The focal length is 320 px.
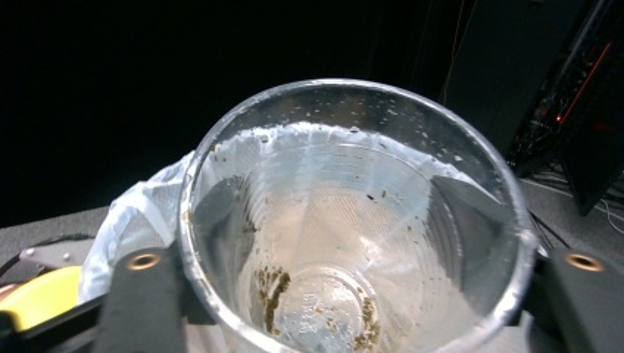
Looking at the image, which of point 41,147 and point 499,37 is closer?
point 41,147

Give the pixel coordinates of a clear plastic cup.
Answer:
[353,221]

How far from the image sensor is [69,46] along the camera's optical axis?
0.744 meters

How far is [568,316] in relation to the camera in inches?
2.22

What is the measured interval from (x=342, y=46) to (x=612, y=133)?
1.202 metres

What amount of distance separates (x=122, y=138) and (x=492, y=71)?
1406 mm

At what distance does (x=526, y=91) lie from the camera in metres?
1.353

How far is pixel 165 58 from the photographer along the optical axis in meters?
0.880

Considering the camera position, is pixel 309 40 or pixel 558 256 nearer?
pixel 558 256

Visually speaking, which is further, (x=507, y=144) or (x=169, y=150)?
(x=507, y=144)

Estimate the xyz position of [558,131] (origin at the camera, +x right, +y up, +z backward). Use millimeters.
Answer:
(1330, 240, -1708)

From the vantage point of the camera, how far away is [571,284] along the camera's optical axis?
62mm

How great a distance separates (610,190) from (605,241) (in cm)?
46.0

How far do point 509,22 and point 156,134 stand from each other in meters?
1.330

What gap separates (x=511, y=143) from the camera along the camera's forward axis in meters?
1.525

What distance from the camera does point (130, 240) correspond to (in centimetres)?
17.2

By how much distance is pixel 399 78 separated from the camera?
143.5 cm

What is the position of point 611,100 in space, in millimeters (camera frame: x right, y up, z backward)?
(1330, 335, -1410)
